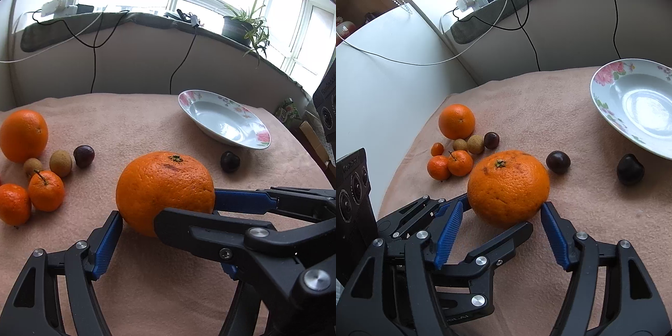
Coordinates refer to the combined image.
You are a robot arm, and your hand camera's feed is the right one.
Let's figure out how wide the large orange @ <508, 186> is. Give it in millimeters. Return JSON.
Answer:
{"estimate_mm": 68}
